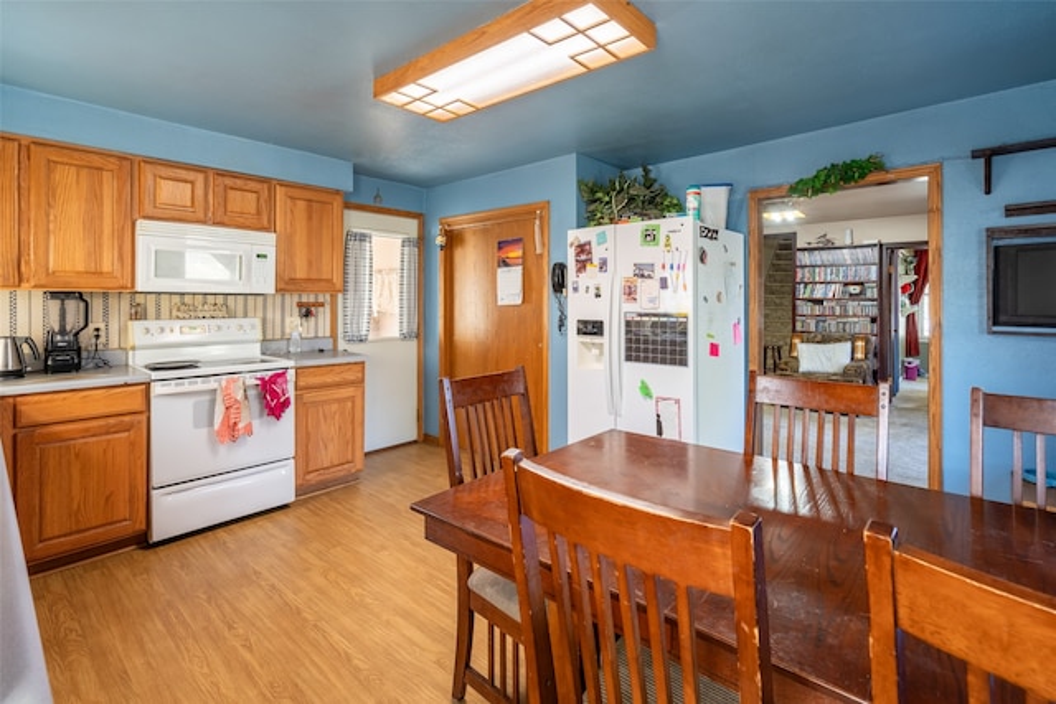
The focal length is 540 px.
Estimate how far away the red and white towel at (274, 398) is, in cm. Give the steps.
Endpoints: (269, 373), (280, 419)
Actual size ≈ 28.8 cm
Apparent size = √((280 − 269)² + (419 − 373)²) = 47 px
Depth = focal length × actual size / apparent size = 540 × 28.8 / 47 = 330.9 cm
